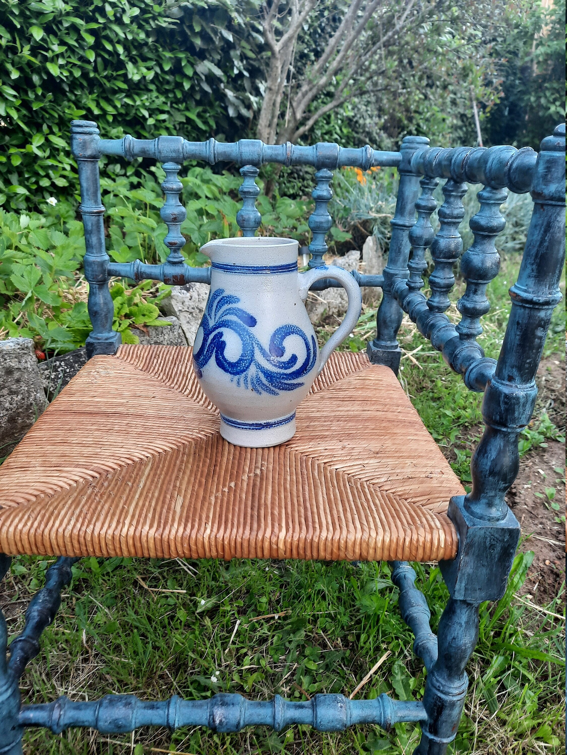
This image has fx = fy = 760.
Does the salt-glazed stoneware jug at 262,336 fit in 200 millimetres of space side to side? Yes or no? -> Yes
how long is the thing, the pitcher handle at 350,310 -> Approx. 119 millimetres
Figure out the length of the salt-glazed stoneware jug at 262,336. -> Approx. 216 millimetres
